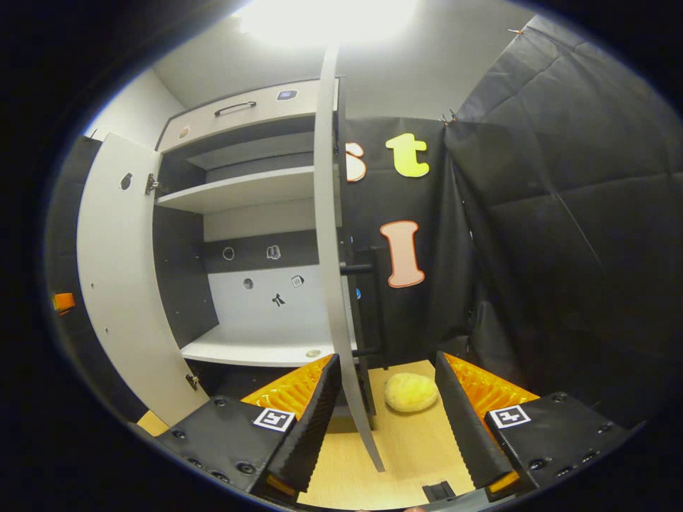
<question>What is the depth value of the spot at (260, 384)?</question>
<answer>590 millimetres</answer>
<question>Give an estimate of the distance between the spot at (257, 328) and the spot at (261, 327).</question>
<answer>12 millimetres</answer>
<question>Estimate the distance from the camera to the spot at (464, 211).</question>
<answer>900 millimetres</answer>
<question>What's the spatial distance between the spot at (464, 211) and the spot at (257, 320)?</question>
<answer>947 millimetres</answer>
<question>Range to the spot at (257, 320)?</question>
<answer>598 millimetres</answer>
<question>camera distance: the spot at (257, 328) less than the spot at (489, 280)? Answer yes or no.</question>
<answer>yes</answer>
